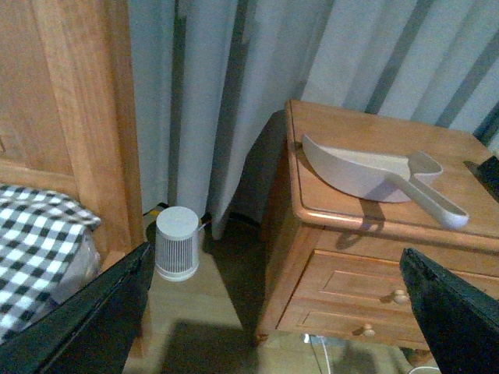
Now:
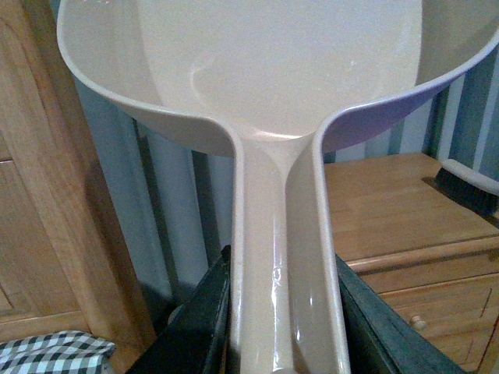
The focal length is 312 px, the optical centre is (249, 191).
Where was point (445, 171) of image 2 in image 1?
[496, 161]
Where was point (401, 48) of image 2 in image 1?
out of view
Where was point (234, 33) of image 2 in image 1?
out of view
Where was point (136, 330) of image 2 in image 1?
[124, 214]
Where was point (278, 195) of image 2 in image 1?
moved
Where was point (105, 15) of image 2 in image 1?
out of view
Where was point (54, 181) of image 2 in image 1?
[70, 13]
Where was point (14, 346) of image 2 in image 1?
[0, 188]
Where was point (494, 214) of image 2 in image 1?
out of view
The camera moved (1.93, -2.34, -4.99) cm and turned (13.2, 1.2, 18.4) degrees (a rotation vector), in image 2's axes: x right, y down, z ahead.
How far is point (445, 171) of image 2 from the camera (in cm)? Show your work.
Match in image 1: (496, 161)
Lens distortion: small
With the camera's turn undone = (496, 161) rotated by (-13.2, -1.2, -18.4) degrees = (470, 159)
Parallax in x = 470 - 445 = 25 px
Pixels from centre = 470 - 249 = 221 px
Depth = (focal length * move right - pixels from centre * move ahead) / parallax = (312 * 1.93 - 221 * (-4.99)) / 25 = (602.16 - (-1102.79)) / 25 = 1704.95 / 25 = 68.2 cm
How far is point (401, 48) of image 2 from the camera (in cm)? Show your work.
Match in image 1: out of view, so can't triangulate
Depth ~ 18.4 cm
